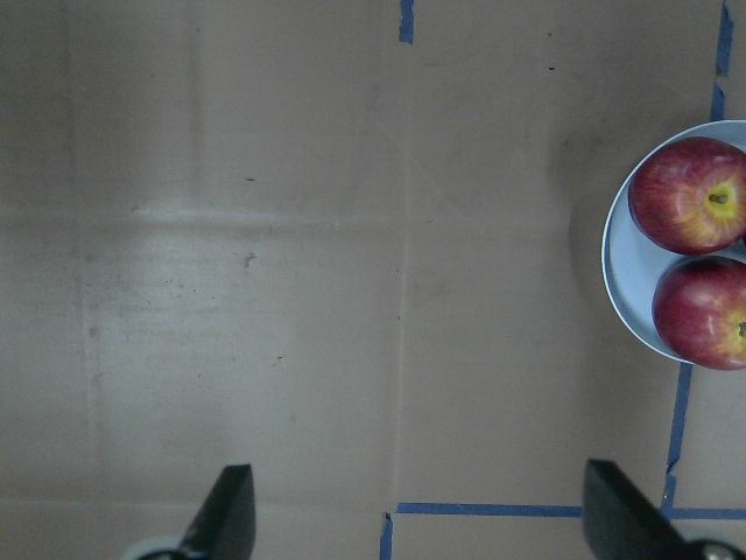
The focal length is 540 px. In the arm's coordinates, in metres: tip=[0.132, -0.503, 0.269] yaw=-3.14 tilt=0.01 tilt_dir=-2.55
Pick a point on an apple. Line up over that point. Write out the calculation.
Apple: at (688, 191)
Spot straight below the gripper: (390, 322)
Error right in the picture ~ 0.189 m
Error up in the picture ~ 0.094 m
Picture right, in the arm's axes = (cos(yaw), sin(yaw)) = (cos(-3.14), sin(-3.14)) = (-1.000, -0.002)
Picture up, in the arm's axes = (-sin(yaw), cos(yaw)) = (0.002, -1.000)
Move = error right * picture right + error up * picture up = 0.189 * (-1.000, -0.002) + 0.094 * (0.002, -1.000) = (-0.189, -0.094) m
Goal = tip + move = (0.132, -0.503) + (-0.189, -0.094) = (-0.057, -0.597) m
Length of the move = sqrt((-0.189)**2 + (-0.094)**2) = 0.211 m
Already lined up (within 0.02 m)? 0.211 >= 0.02, so no
